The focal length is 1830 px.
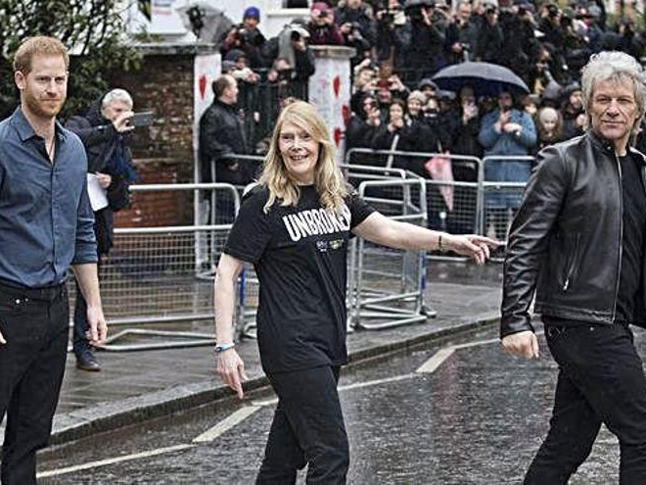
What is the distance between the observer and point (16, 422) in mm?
7089

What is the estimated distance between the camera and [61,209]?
7113 mm

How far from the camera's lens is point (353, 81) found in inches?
859

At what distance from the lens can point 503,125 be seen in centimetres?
2061

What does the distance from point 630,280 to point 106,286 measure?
6.75 meters

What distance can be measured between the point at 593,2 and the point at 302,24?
36.0 feet

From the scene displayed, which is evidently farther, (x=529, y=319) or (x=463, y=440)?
(x=463, y=440)

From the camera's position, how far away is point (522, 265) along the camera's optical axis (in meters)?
6.75

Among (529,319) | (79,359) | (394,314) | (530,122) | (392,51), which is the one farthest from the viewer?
(392,51)

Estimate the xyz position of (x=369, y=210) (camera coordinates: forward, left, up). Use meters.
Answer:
(7.25, -0.18, 0.13)

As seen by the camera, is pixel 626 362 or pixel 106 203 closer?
pixel 626 362

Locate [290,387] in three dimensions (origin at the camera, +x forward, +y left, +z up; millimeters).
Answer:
(6808, 122, -540)

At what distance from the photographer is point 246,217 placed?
6.96 meters

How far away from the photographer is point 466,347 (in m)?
13.9

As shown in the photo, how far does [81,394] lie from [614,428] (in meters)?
5.11

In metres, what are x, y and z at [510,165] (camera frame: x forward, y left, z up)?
(20.36, -2.09, 0.86)

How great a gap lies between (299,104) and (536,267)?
113 centimetres

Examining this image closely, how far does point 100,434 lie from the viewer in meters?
10.2

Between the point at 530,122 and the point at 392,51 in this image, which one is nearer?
the point at 530,122

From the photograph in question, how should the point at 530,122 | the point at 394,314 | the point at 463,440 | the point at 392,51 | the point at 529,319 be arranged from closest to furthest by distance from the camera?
the point at 529,319
the point at 463,440
the point at 394,314
the point at 530,122
the point at 392,51

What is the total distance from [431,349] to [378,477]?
5025 millimetres

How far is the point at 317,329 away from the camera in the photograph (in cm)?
688

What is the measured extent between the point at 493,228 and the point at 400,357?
6.65m
